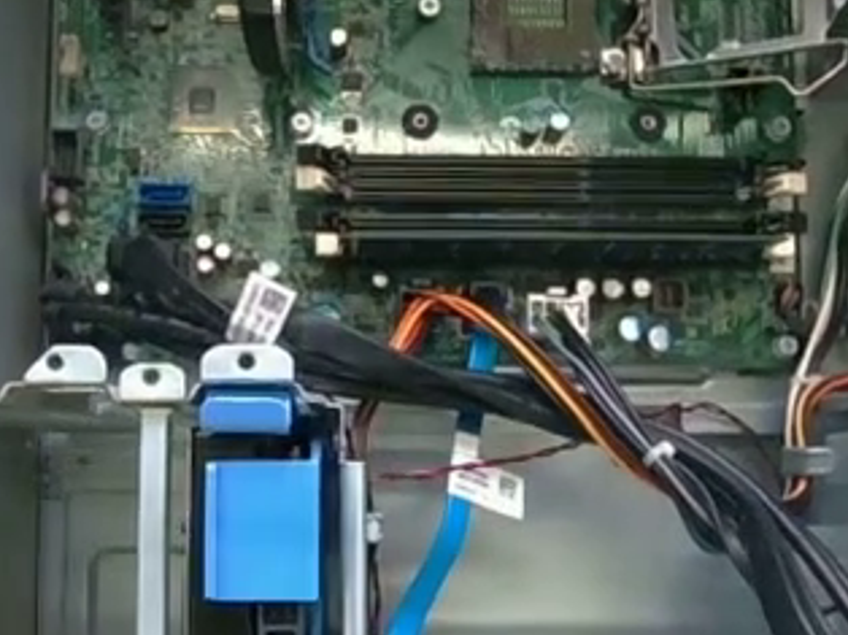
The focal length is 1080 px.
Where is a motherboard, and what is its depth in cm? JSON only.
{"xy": [430, 9], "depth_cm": 35.0}
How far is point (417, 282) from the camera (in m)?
0.32
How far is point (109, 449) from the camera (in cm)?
35.2
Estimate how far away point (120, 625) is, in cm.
35.0
